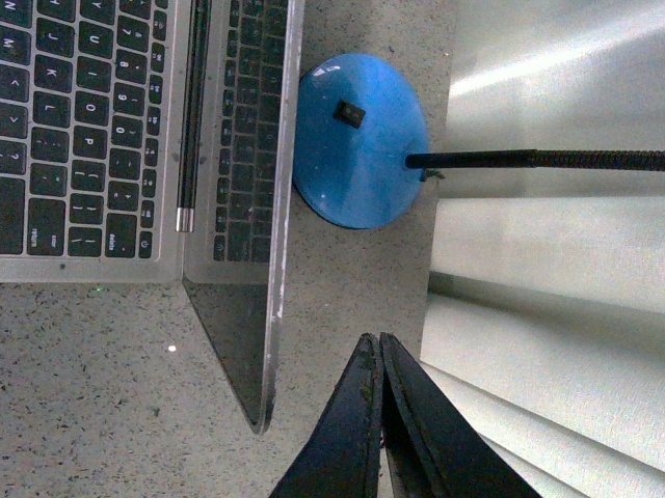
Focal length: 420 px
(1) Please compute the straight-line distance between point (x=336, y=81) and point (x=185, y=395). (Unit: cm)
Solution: around 25.1 centimeters
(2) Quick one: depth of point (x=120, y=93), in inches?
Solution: around 9.4 inches
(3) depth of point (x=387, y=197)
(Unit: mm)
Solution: around 341 millimeters
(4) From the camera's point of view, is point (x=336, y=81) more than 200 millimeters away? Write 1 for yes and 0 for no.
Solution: 1
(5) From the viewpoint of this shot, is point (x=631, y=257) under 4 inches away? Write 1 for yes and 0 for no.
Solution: 0
